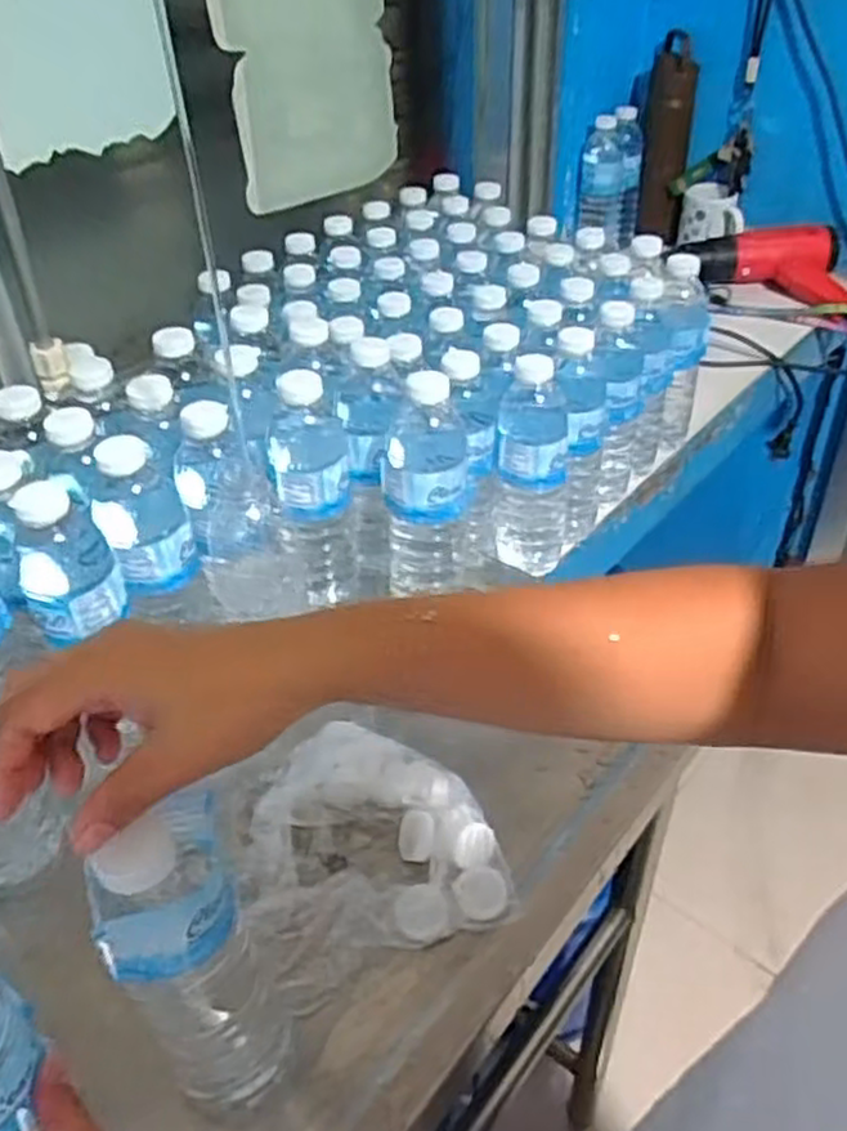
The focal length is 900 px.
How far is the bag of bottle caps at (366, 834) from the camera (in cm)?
57.4
